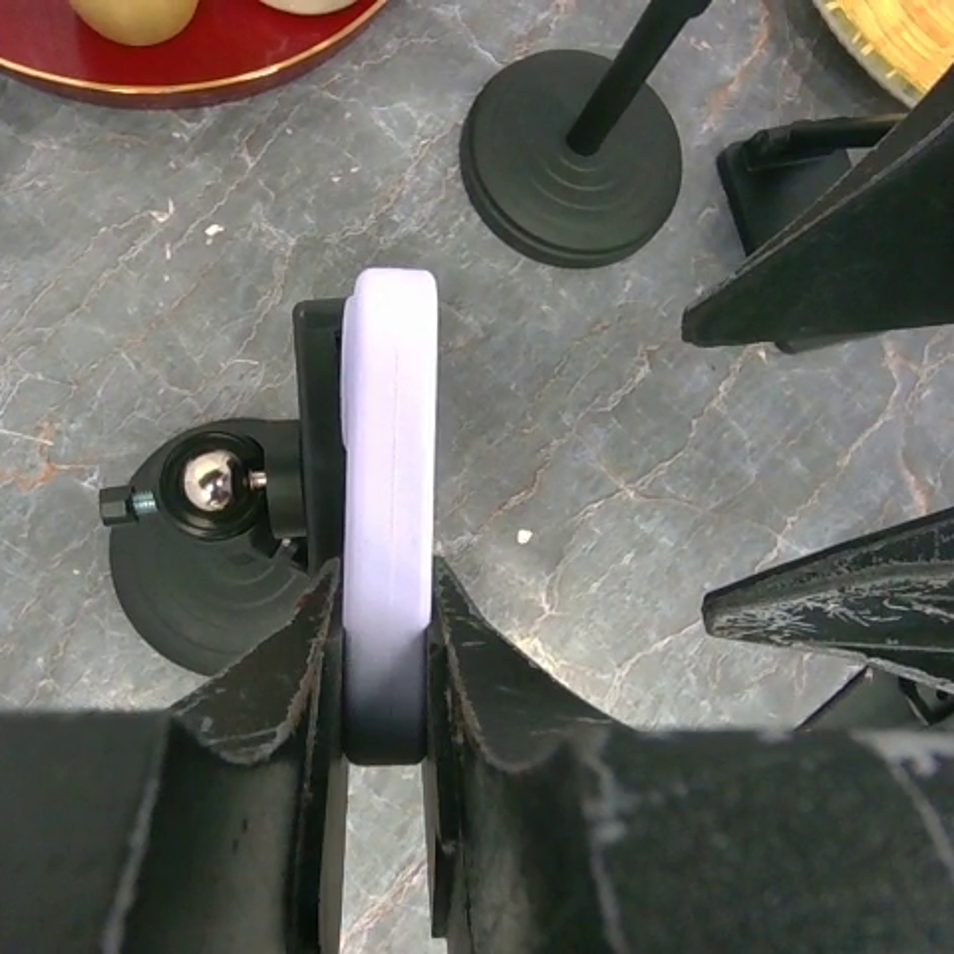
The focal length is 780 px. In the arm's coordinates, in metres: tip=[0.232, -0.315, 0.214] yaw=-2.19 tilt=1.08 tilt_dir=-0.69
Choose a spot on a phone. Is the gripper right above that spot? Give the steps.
Phone: pixel (392, 460)
Where the gripper would land: (388, 577)
Offset right in the image: about -0.004 m
Offset up in the image: about 0.014 m
Image right, in the arm's axes = (cos(yaw), sin(yaw)) = (cos(-2.19), sin(-2.19)) = (-0.580, -0.814)
Image up, in the arm's axes = (-sin(yaw), cos(yaw)) = (0.814, -0.580)
Move = offset right * image right + offset up * image up = -0.004 * (-0.580, -0.814) + 0.014 * (0.814, -0.580) = (0.014, -0.005) m
Goal = tip + move = (0.232, -0.315) + (0.014, -0.005) = (0.246, -0.320) m
Distance to move = sqrt(0.014^2 + (-0.005)^2) = 0.015 m
Lined up (within 0.02 m)? 0.015 < 0.02, so yes
